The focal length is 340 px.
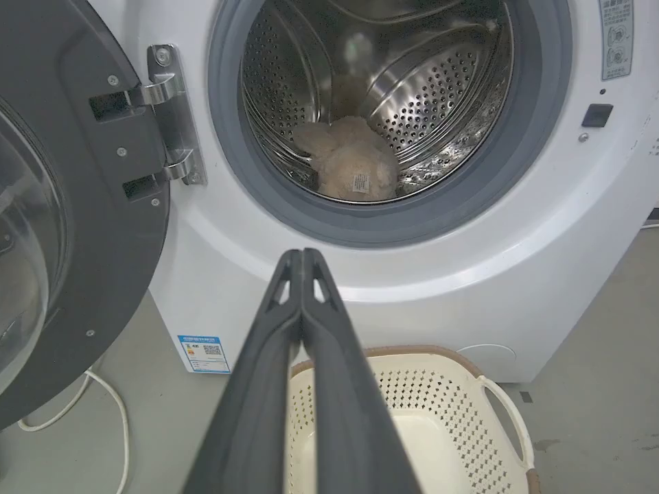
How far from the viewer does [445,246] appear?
1.393ft

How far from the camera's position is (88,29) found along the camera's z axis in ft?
0.72

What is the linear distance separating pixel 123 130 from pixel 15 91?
73 mm

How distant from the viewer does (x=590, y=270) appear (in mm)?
418

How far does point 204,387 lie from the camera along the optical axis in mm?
603

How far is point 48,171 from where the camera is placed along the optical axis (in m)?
0.24

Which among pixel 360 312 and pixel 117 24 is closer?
pixel 117 24

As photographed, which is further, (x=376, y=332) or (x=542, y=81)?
(x=376, y=332)

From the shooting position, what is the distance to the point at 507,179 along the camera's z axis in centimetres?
36.5

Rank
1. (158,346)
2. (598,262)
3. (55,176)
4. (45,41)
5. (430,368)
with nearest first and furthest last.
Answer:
(45,41) → (55,176) → (598,262) → (430,368) → (158,346)

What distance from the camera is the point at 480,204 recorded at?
383 mm

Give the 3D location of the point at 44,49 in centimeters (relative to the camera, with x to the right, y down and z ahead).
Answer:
(-19.5, -13.5, 20.7)

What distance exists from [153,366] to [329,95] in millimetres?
637

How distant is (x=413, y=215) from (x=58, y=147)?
0.36 m

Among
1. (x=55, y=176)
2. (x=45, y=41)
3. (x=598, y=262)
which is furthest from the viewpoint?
(x=598, y=262)

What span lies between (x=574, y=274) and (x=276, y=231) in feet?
1.23

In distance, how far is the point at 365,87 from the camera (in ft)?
2.18

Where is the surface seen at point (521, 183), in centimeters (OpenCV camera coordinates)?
(20.7, -6.9, 37.1)

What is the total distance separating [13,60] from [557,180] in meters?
0.49

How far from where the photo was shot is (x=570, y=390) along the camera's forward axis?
24.09 inches

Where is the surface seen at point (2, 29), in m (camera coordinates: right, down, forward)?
(-0.209, -0.139, 0.187)

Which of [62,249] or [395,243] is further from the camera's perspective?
[395,243]

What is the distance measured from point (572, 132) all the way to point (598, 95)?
3.8cm
